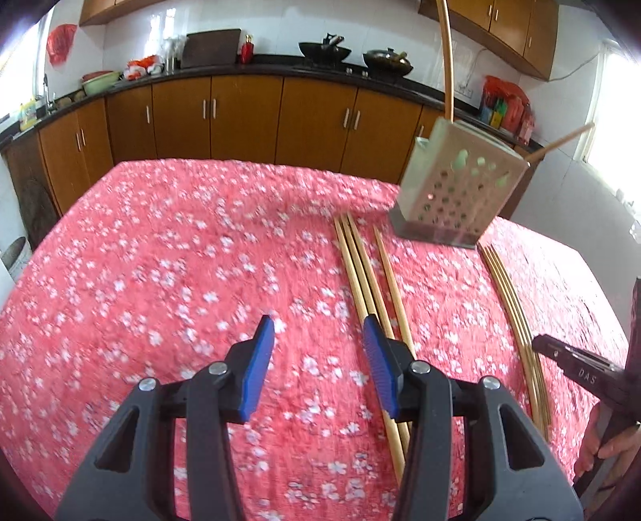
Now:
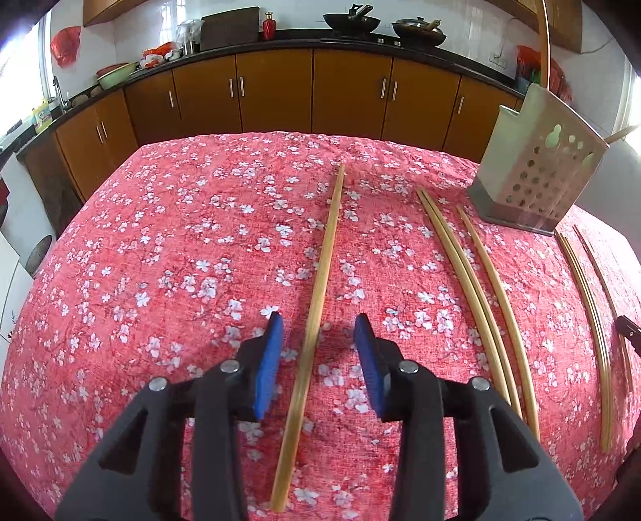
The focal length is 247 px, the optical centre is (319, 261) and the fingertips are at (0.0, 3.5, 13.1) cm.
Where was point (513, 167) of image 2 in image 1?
[421, 189]
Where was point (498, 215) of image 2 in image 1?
[412, 231]
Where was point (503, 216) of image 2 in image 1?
[417, 233]
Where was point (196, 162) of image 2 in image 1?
[165, 184]
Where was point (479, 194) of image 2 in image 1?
[396, 215]
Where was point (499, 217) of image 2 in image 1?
[413, 233]
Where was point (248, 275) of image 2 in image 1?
[196, 271]
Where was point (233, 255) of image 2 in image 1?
[188, 257]
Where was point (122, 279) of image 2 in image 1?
[103, 271]
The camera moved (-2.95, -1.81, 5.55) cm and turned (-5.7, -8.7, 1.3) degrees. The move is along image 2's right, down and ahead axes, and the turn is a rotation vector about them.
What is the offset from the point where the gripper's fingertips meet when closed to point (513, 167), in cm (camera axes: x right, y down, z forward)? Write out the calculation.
Match in image 1: (421, 189)
Lens distortion: too large to triangulate
Depth by eye ≈ 15.0 cm
Right of the camera ≈ 16.6 cm
Down from the camera ≈ -8.1 cm
Offset = (right, down, depth) − fingertips = (16.6, -8.1, 15.0) − (0.0, 3.5, 13.1) = (16.6, -11.6, 1.9) cm
If I closed now, would that point be between the fingertips? no
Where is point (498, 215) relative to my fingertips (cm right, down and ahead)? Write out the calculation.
Match in image 1: (412, 231)
Lens distortion: too large to triangulate
Depth by eye ≈ 19.3 cm
Right of the camera ≈ 17.7 cm
Down from the camera ≈ -4.6 cm
Offset = (right, down, depth) − fingertips = (17.7, -4.6, 19.3) − (0.0, 3.5, 13.1) = (17.7, -8.1, 6.2) cm
If I closed now, would that point be between the fingertips? no
